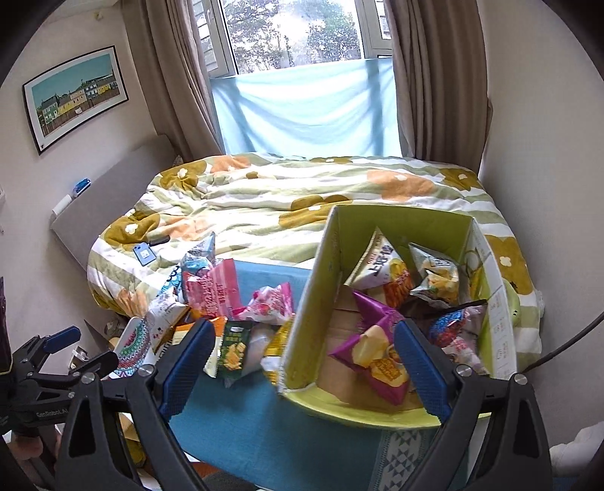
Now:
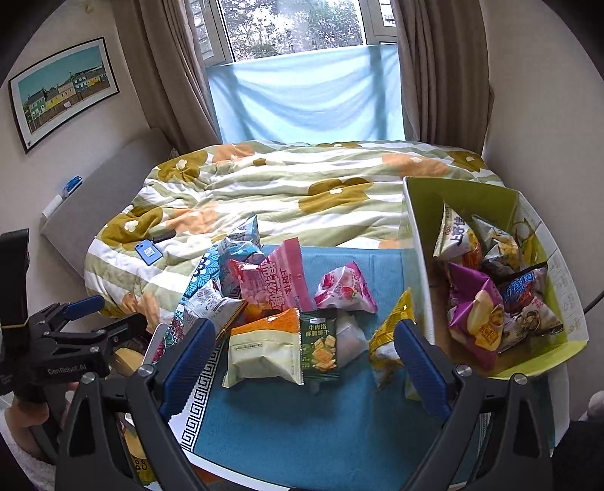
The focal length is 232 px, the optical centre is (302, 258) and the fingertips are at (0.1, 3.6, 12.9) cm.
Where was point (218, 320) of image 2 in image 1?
[168, 318]
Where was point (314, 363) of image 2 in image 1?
[225, 363]
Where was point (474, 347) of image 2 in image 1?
[372, 379]
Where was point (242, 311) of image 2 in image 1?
[186, 314]
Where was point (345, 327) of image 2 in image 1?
[259, 338]
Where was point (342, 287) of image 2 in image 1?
[259, 304]
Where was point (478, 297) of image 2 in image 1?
[368, 332]
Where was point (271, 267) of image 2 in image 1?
[208, 282]
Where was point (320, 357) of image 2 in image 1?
[230, 358]
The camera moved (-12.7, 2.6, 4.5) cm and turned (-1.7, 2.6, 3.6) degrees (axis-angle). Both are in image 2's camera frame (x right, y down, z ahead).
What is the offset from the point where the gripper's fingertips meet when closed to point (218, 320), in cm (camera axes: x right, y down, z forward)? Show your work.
Match in image 1: (168, 318)
Lens distortion: too large to triangulate
Depth: about 28.9 cm
Right of the camera: about -11.4 cm
Down from the camera: about 8.3 cm
Offset = (right, down, depth) - fingertips = (-11.4, 8.3, 28.9) - (0.1, 3.6, 12.9) = (-11.5, 4.7, 16.0) cm
Between the fingers? no
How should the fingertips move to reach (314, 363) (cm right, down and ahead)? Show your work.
Match in image 1: (225, 363)
Lens distortion: too large to triangulate
Depth: about 24.9 cm
Right of the camera: about 1.4 cm
Down from the camera: about 12.3 cm
Offset = (right, down, depth) - fingertips = (1.4, 12.3, 24.9) - (0.1, 3.6, 12.9) = (1.3, 8.7, 12.0) cm
Between the fingers? no
